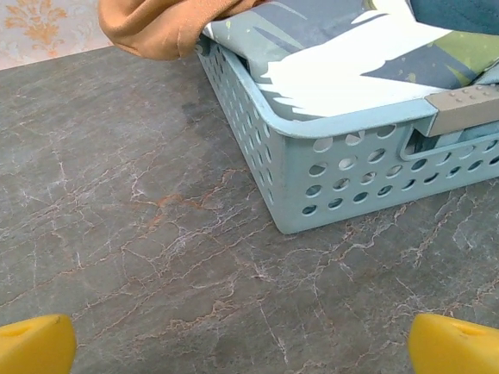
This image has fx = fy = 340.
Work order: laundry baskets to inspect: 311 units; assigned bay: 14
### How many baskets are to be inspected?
The work order lists 311 units to inspect.

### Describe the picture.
A light blue-green plastic basket holding folded fabric sits on a dark, marble-patterned surface, with brown cloth at the top and a yellow gripper tip in each bottom corner.

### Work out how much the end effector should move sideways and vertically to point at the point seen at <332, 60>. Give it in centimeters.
right by 3.9 / up by 6.5

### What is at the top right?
A plastic basket of fabric

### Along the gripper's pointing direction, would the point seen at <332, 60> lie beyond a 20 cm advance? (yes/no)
no

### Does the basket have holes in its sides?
Yes, its sides are full of holes.

